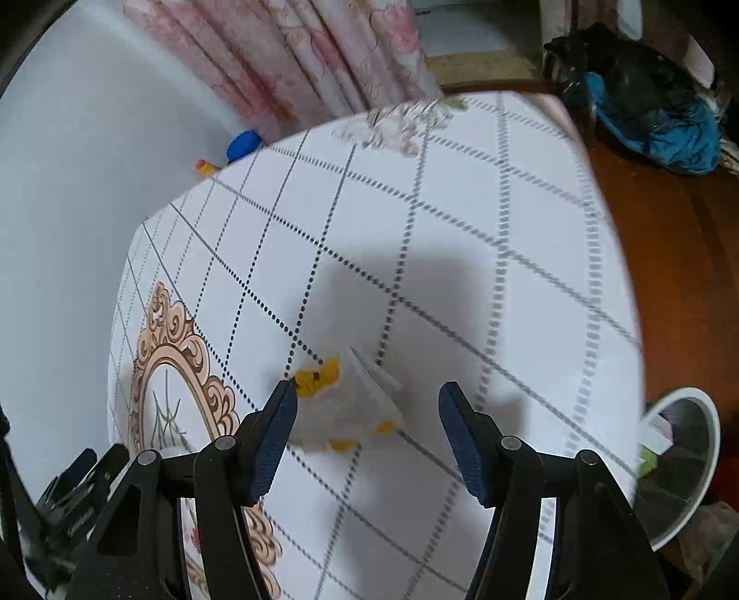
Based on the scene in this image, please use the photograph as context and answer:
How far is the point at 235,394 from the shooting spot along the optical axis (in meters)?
0.181

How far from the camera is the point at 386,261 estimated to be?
0.163 meters

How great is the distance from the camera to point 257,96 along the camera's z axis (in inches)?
21.62

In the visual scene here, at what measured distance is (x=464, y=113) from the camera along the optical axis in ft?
0.554

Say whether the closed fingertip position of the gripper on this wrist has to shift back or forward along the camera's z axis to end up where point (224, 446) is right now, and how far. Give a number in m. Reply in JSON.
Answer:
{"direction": "back", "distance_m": 0.057}

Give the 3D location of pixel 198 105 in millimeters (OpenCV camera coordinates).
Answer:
(-614, -759, 684)

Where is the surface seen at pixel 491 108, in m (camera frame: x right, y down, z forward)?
(0.096, -0.159, 0.162)

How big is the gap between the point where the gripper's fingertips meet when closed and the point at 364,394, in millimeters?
15

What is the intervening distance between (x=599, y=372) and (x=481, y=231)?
102mm

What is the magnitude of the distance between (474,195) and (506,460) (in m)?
0.145

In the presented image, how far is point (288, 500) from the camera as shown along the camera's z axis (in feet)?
0.491

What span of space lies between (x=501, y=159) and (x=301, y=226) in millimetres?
146

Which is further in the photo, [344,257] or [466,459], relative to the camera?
[344,257]

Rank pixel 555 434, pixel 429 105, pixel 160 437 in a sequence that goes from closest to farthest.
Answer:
pixel 555 434 < pixel 429 105 < pixel 160 437

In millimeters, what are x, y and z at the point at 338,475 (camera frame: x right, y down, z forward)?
(-17, 92, 144)

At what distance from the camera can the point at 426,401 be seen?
0.138 m

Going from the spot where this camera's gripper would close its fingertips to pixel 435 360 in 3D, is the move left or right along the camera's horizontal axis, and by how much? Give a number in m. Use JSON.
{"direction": "right", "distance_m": 0.033}

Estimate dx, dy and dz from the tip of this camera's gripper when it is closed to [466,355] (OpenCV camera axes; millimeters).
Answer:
(49, -16, 7)

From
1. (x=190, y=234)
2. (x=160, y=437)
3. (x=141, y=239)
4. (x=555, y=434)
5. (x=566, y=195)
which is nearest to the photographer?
(x=555, y=434)

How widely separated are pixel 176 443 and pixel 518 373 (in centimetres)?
27.3

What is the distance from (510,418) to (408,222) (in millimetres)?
124

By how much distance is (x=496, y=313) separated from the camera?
135 millimetres

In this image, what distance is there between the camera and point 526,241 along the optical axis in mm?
136

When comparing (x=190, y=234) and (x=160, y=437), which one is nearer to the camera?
(x=160, y=437)

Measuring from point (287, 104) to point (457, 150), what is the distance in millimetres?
683

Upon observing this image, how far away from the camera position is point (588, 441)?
0.102 meters

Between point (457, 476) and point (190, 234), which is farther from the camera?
point (190, 234)
